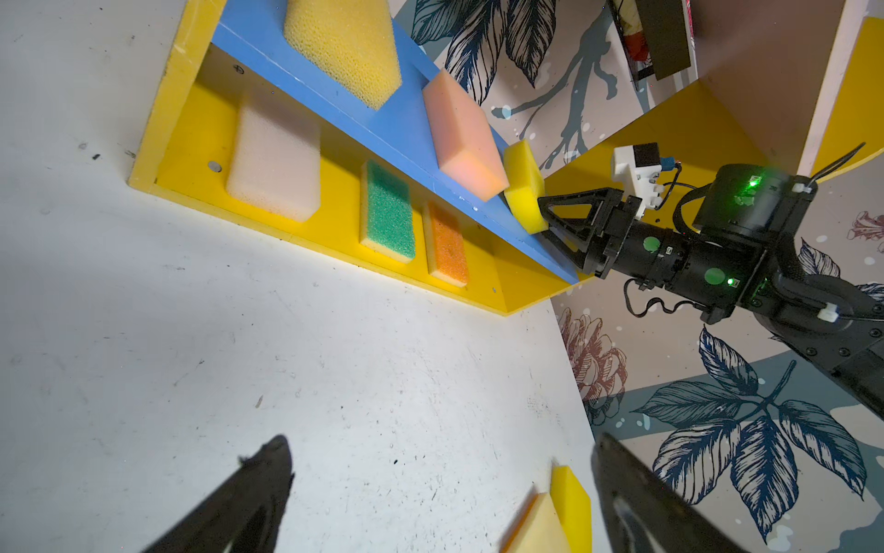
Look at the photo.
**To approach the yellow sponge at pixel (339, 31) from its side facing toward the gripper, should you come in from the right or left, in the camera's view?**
right

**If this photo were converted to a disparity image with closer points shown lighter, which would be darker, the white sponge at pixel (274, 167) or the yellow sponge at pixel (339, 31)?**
the white sponge

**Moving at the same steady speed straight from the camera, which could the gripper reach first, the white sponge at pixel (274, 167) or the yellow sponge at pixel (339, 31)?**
the yellow sponge

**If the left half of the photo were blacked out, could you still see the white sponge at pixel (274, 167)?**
no

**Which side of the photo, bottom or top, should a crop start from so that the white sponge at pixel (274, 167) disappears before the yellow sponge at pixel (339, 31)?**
bottom

